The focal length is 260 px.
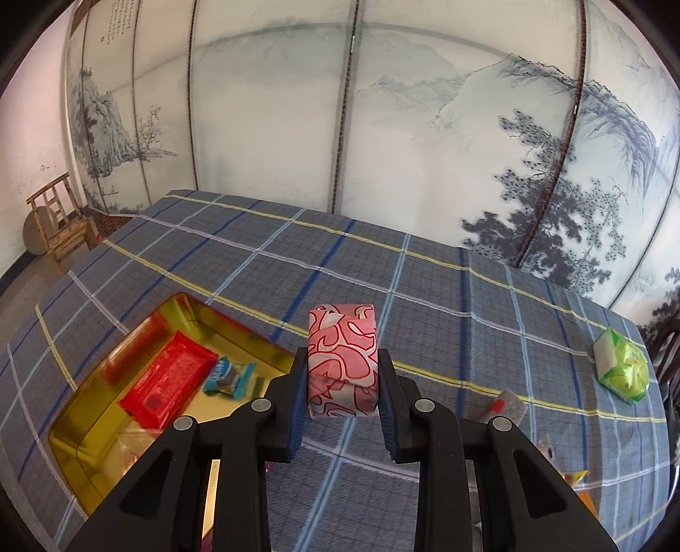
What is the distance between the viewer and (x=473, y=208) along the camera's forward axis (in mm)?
528

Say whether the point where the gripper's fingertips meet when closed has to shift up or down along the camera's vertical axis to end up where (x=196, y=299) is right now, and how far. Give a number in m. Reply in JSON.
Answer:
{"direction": "up", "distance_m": 0.024}

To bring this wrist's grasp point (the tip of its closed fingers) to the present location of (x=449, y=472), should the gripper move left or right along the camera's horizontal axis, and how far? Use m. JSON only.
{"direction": "right", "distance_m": 0.026}

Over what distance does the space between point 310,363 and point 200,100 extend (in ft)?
2.724

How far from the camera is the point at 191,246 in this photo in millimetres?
385

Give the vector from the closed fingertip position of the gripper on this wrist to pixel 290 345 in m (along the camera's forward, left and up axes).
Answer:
(0.142, 0.055, -0.025)

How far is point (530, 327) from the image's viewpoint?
32.0cm

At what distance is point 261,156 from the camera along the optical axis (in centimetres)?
61.9

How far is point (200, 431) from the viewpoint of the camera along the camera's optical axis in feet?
0.216

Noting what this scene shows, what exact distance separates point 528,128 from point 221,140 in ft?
2.573

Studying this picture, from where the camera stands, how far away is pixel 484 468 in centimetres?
5.6

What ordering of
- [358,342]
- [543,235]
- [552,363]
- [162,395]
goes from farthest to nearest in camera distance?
[543,235]
[552,363]
[162,395]
[358,342]

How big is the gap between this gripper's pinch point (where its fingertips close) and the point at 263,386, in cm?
14.0

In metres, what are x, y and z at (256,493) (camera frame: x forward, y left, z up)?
(0.044, 0.019, -0.048)

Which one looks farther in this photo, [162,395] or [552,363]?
[552,363]

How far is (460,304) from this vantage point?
0.343 metres

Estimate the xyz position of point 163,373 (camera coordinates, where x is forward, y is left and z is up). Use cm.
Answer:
(20.5, 17.6, -8.5)

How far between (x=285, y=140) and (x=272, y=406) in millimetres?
653

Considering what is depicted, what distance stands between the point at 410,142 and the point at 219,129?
530 mm

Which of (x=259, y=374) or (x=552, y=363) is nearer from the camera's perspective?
(x=259, y=374)

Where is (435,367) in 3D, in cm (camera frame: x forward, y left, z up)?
(26.5, -10.3, -8.8)

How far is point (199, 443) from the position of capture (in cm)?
6.1

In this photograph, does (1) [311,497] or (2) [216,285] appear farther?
(2) [216,285]

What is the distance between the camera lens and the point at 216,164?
67.0 centimetres

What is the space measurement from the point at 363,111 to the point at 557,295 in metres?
0.562

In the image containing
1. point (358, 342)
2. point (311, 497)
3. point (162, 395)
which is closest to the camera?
point (358, 342)

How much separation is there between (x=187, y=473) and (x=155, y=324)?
0.786ft
